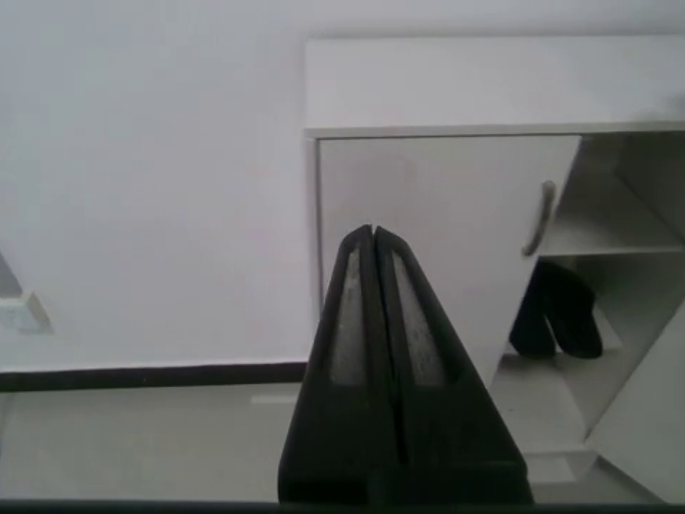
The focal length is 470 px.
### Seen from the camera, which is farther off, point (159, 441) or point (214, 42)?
point (159, 441)

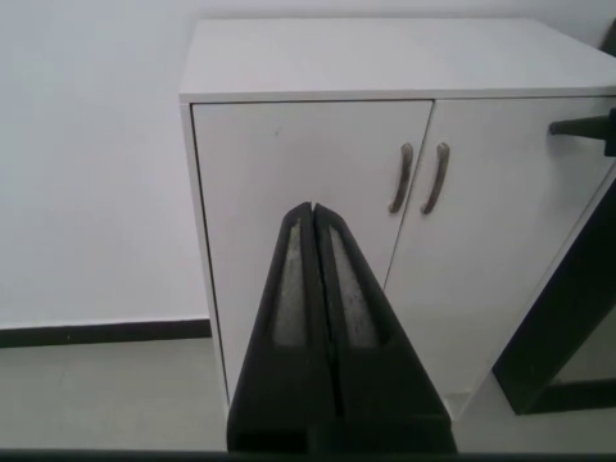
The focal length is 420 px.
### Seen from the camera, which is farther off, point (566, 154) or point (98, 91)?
point (98, 91)

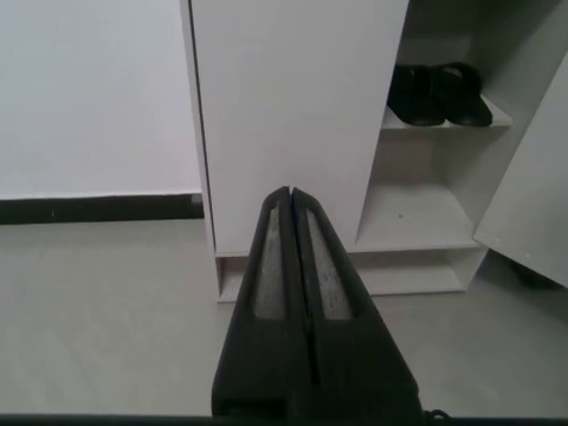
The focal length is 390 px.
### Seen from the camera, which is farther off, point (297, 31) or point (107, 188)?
point (107, 188)

